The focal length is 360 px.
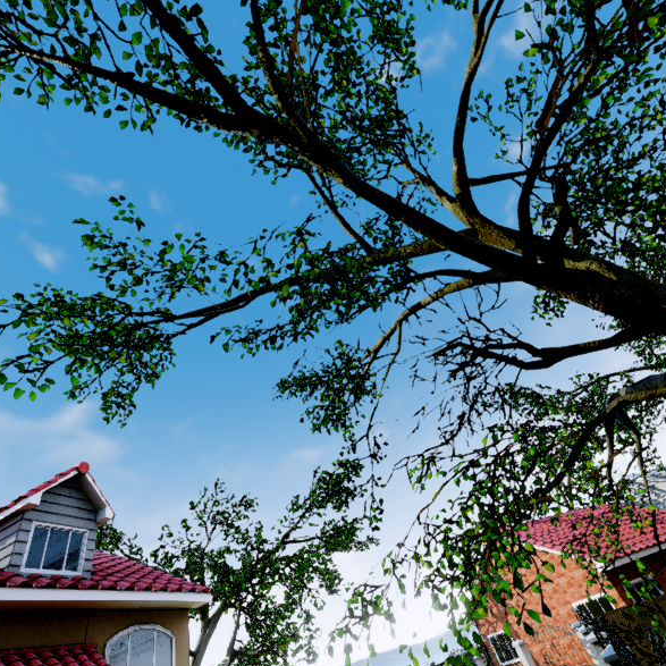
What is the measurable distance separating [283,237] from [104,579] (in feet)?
31.8

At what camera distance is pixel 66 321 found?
5.21 metres

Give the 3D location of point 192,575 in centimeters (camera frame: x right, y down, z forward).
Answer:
(-835, 1447, 2108)

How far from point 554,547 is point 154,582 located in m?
17.5

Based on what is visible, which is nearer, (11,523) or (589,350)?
(589,350)

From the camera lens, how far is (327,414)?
841 centimetres

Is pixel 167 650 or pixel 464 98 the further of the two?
pixel 167 650

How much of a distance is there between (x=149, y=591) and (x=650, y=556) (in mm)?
21263

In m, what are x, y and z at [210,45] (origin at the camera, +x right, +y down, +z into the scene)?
(-1.37, -3.20, 4.17)

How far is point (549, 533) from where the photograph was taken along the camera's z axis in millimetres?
19056

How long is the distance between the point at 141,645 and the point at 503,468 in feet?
34.4

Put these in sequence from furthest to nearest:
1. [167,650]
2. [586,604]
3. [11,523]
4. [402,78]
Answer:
[586,604], [167,650], [11,523], [402,78]

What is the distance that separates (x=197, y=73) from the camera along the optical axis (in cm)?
464

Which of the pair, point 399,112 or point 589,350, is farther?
point 399,112

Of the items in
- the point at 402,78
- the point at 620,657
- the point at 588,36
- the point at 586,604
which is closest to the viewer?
the point at 588,36

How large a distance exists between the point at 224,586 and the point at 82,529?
329 inches

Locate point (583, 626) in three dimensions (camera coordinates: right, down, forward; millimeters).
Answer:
(7650, 8977, 10773)

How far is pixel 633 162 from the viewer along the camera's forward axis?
7164mm

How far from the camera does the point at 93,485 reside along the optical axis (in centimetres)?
1003

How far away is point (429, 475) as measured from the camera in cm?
539

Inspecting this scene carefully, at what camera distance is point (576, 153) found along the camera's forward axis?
6871 millimetres

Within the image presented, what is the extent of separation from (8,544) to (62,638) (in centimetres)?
244

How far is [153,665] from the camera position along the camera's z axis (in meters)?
9.19
